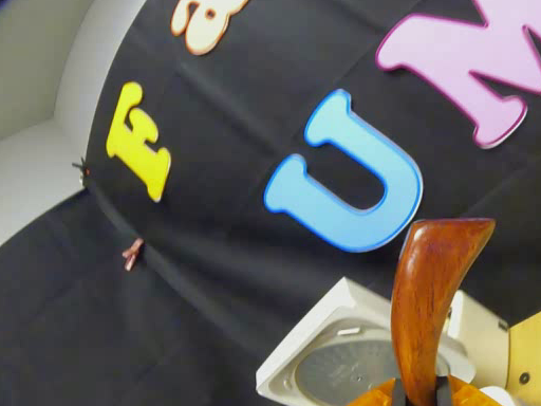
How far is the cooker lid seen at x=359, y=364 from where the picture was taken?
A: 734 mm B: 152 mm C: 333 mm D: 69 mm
C: 333 mm
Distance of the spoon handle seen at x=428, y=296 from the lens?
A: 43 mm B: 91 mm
B: 91 mm
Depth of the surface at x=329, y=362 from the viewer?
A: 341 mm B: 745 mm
A: 341 mm
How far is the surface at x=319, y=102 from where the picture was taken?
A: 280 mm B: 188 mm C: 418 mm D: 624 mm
D: 624 mm
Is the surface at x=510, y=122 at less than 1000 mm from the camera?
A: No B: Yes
B: Yes
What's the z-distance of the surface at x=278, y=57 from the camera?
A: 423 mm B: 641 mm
B: 641 mm
